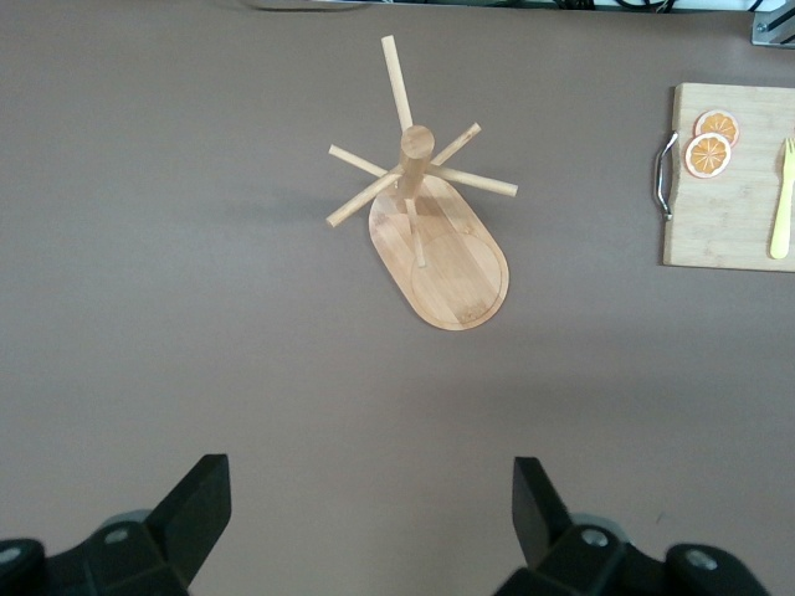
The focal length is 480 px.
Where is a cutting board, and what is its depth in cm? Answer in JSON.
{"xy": [718, 229], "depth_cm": 63.2}
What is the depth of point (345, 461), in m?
0.647
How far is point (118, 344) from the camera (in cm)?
62.9
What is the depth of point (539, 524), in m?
0.119
